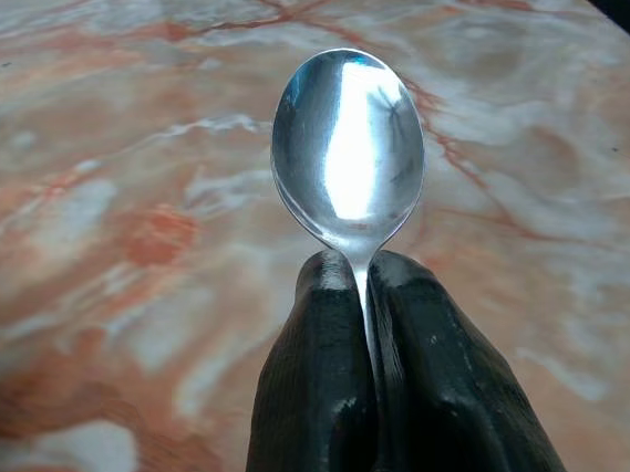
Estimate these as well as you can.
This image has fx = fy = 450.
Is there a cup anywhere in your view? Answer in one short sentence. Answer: No, there is no cup in view.
Camera distance of the metal spoon located at (347,143)? Answer: 11.1 centimetres
Can you tell me whether the point at (334,300) or the point at (120,64) is closer to the camera? Answer: The point at (334,300)
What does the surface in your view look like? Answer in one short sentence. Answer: It has a marble-like pattern of orange, pink and whitish-grey with reddish veins.
Need the camera-distance difference: the point at (461,228) minus the point at (409,281). Answer: 15.0 centimetres
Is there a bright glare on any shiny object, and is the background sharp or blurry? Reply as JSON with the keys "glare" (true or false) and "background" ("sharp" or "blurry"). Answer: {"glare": true, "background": "blurry"}
